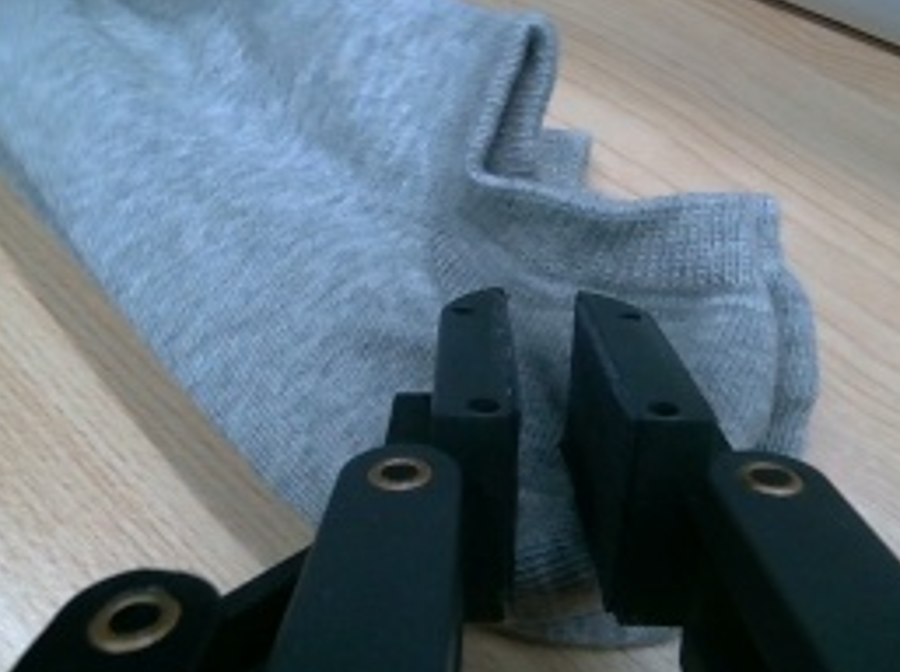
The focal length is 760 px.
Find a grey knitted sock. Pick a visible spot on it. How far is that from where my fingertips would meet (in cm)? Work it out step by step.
Where the fingertips would meet: pixel (534, 390), depth ≈ 11.2 cm
Grey knitted sock: pixel (257, 113), depth ≈ 13.4 cm
Forward = object depth − fingertip depth = 13.4 − 11.2 = 2.2 cm
Right of the fingertips ≈ -4.7 cm
Down from the fingertips ≈ -4.7 cm
Straight-line distance = √(forward² + right² + down²) = √(2.2² + (-4.7)² + (-4.7)²) = 7.0 cm
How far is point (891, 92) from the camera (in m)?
0.16
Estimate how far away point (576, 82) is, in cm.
15.6
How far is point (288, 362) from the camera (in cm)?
10.0
